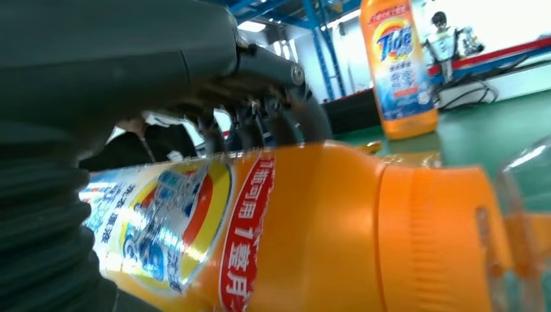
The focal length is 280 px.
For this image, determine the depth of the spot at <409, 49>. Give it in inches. It's roughly 16.6 inches from the lens.
